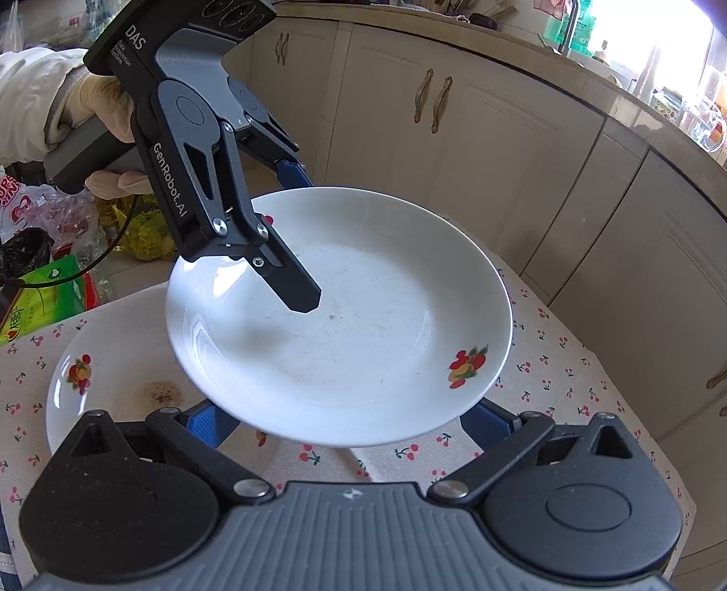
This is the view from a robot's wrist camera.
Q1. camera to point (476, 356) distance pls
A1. In camera coordinates, point (476, 356) has a depth of 13.7 centimetres.

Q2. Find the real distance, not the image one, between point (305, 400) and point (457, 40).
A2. The distance from point (305, 400) to point (457, 40) is 69.8 centimetres.

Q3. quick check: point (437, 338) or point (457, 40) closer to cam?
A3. Between point (437, 338) and point (457, 40), the lens is nearest to point (437, 338).

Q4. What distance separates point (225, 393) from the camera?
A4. Point (225, 393) sits 10.9 centimetres from the camera.

